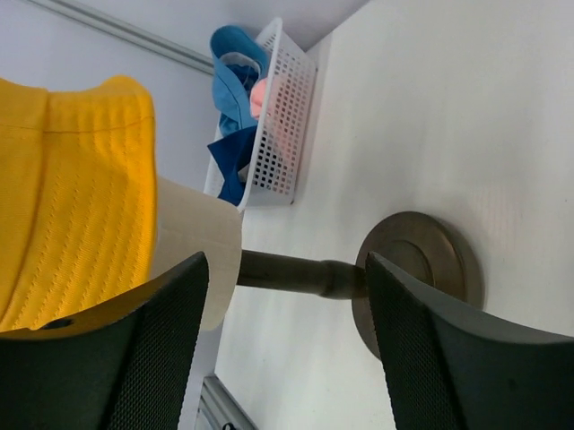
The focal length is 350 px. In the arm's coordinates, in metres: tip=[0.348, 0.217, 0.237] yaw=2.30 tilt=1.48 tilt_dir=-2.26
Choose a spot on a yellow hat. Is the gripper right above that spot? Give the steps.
Yellow hat: at (78, 215)
Going straight down, the gripper lands at: (555, 313)
Gap right in the picture ≈ -0.038 m
Gap up in the picture ≈ 0.015 m
Picture right, in the arm's axes = (cos(yaw), sin(yaw)) = (cos(2.30), sin(2.30)) = (-0.666, 0.746)
Picture up, in the arm's axes = (-sin(yaw), cos(yaw)) = (-0.746, -0.666)
Move = gap right · picture right + gap up · picture up = -0.038 · (-0.666, 0.746) + 0.015 · (-0.746, -0.666) = (0.014, -0.038) m
Goal = tip + move = (0.348, 0.217) + (0.014, -0.038) = (0.362, 0.179) m
Length of the move = √(0.014² + (-0.038)²) = 0.040 m
Lined up (within 0.02 m)? 0.040 ≥ 0.02, so no
